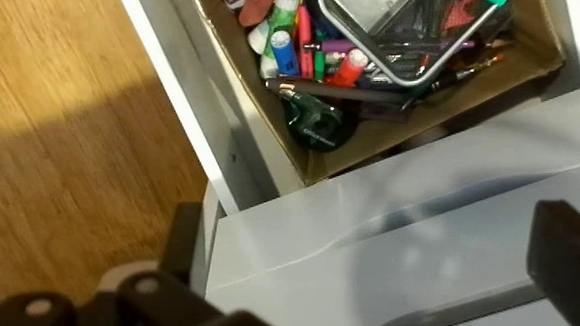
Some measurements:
Is the surface at 78,26 or is the surface at 471,244 the farther one from the camera? Answer in JSON. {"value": "surface at 78,26"}
Does the surface at 149,274 or the box located at 534,19 sit farther from the camera? Answer in JSON. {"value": "box located at 534,19"}
Pick the nearer of the surface at 89,64 and the surface at 380,320. Answer in JSON. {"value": "surface at 380,320"}
depth of the surface at 300,311
Use cm. Answer in JSON. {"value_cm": 34.1}
I'd like to know the distance between the surface at 149,274 and the box located at 534,19. Use cm. Answer in JSON. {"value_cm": 45.8}
I want to know how far the surface at 380,320 is from the surface at 471,244. Use cm. Answer in JSON. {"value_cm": 6.9}
Need depth of the surface at 5,308 from the camera. Use cm. Answer in JSON. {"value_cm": 10.4}
